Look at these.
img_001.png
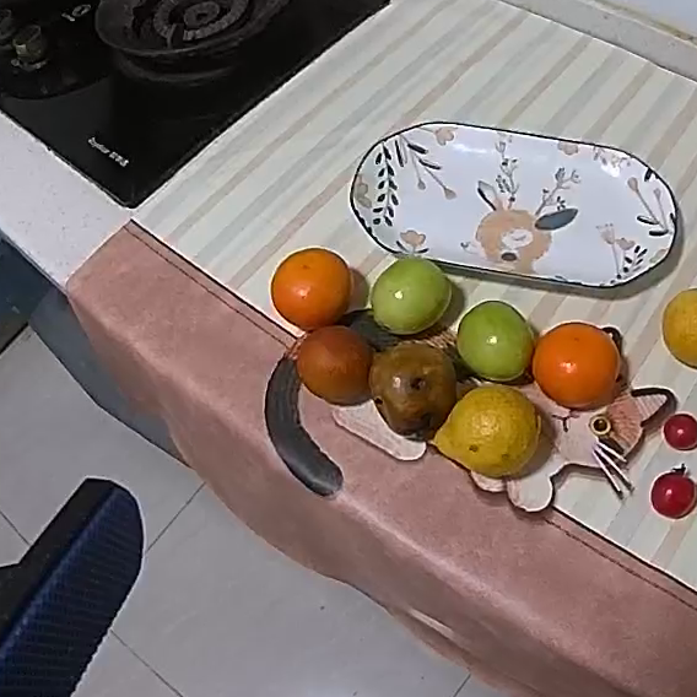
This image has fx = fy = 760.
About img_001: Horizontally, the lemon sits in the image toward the right.
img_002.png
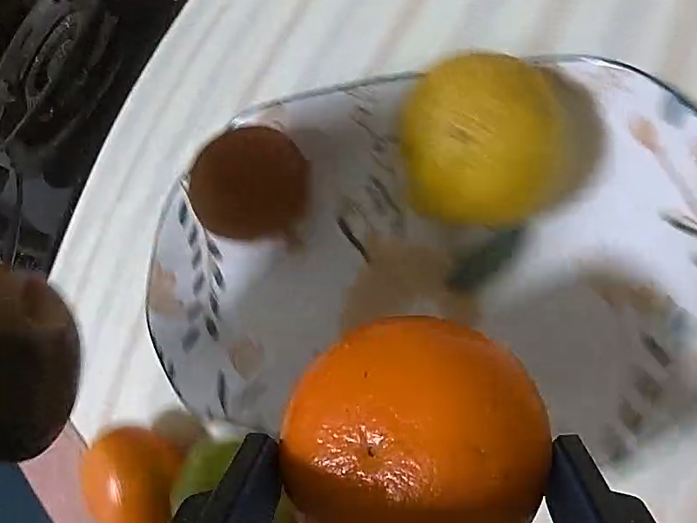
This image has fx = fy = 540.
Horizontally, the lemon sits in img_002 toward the right.
